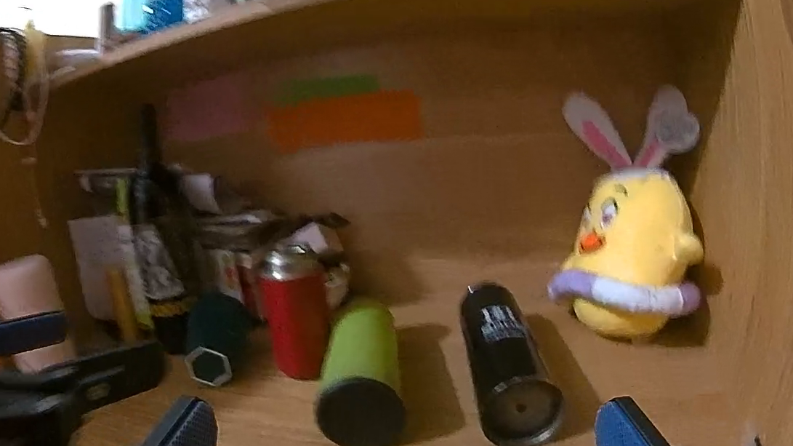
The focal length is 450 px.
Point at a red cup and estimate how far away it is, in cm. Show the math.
Position in the image: (294, 313)
Edges: (288, 244), (302, 380)
Span in pixels = √((302 - 288)² + (380 - 244)²) = 137 px
True span ≈ 13.2 cm
Depth = focal length · true span / span in pixels = 450 · 13.2 / 137 = 43.4 cm
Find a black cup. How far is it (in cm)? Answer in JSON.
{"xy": [509, 367], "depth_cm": 31.0}
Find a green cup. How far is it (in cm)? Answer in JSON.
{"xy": [360, 371], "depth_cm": 31.4}
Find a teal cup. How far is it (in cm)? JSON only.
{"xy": [218, 335], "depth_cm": 41.7}
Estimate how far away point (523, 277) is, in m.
0.574
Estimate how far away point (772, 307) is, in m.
0.261
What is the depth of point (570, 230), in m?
0.547
